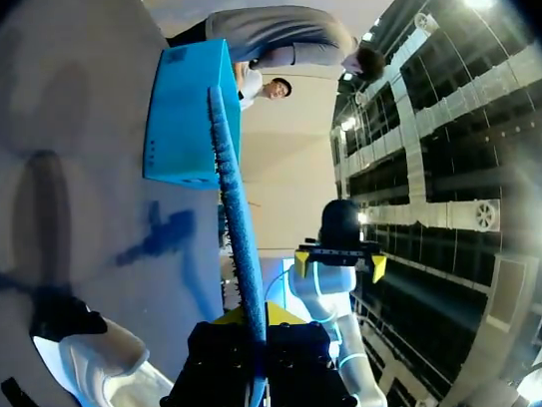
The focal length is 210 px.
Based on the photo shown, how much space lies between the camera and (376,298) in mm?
5263

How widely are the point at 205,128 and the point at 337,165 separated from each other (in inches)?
275.60

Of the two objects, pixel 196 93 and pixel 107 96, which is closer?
pixel 107 96

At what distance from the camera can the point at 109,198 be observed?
235 mm

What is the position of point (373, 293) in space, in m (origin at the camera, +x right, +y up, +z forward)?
(3.157, -2.654, 5.427)

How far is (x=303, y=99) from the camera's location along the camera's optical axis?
2.315 meters

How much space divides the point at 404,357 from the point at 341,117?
301.01 inches

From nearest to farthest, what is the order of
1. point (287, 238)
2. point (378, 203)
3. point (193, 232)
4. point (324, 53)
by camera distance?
point (193, 232)
point (324, 53)
point (287, 238)
point (378, 203)

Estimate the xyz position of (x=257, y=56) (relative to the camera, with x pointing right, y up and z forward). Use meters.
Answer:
(-0.052, 0.651, 0.764)

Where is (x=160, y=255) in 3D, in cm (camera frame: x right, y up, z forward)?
(-23.3, -10.7, 39.1)

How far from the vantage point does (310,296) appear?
0.512 m

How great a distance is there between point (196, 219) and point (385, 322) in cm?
633.8

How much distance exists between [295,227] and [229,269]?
0.892 m

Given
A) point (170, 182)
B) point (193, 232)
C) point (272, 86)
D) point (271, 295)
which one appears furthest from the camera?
point (271, 295)

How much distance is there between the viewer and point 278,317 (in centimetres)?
8.7

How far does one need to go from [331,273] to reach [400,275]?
5.430 metres

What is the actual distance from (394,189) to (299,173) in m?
3.735

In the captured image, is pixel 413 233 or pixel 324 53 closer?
pixel 324 53

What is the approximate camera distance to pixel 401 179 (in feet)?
15.107

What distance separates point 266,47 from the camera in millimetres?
718

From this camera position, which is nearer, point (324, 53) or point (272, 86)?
point (324, 53)

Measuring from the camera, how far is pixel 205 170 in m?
0.334

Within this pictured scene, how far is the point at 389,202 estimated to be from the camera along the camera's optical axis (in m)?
5.069
